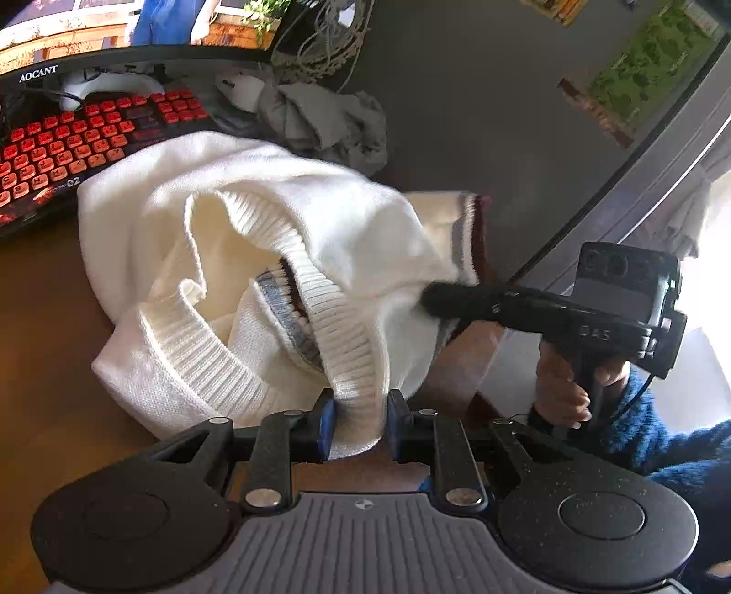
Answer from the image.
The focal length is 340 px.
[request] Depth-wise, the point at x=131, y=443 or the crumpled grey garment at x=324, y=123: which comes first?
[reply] point at x=131, y=443
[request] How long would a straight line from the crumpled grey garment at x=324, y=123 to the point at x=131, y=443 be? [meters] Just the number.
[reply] 0.372
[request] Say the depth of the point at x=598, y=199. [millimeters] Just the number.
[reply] 336
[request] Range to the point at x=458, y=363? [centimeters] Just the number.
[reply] 31.0
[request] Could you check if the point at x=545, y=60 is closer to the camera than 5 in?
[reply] no
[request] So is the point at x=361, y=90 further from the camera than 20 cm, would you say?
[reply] yes
